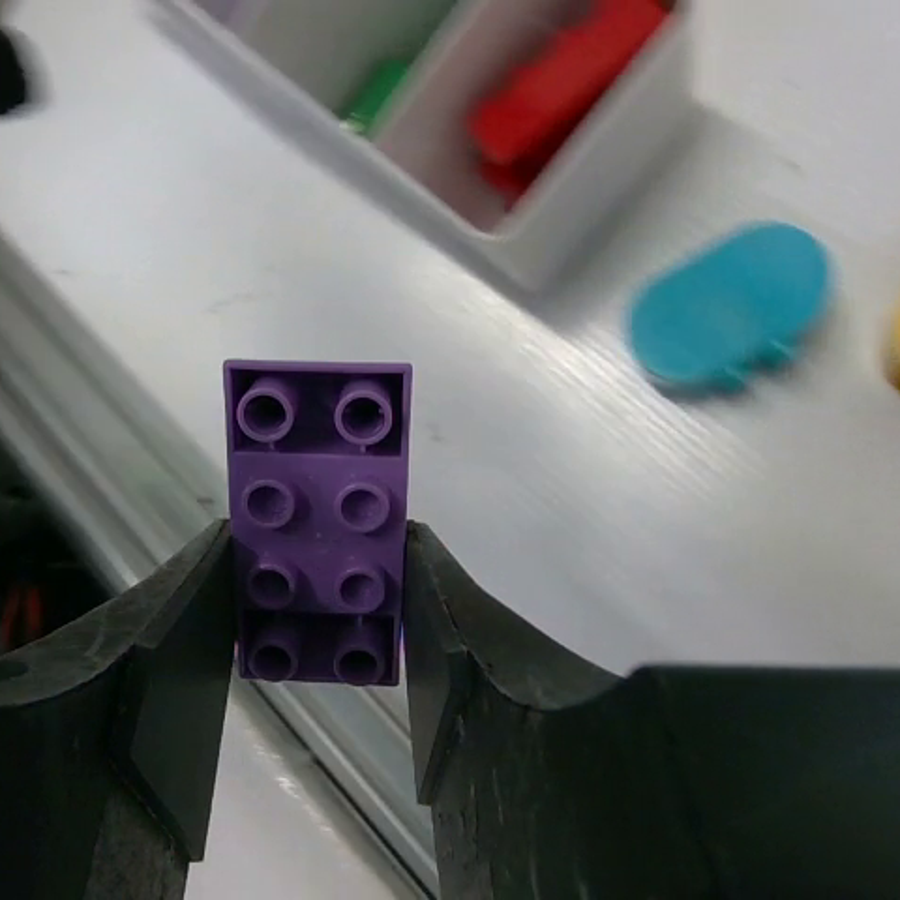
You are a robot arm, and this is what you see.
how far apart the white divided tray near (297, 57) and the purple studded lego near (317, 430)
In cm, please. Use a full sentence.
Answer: The vector from the white divided tray near (297, 57) to the purple studded lego near (317, 430) has a length of 17.7 cm.
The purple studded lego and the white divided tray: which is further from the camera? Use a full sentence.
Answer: Of the purple studded lego and the white divided tray, the one sitting further away is the white divided tray.
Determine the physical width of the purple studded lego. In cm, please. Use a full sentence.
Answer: The span of the purple studded lego from edge to edge is 3.1 cm.
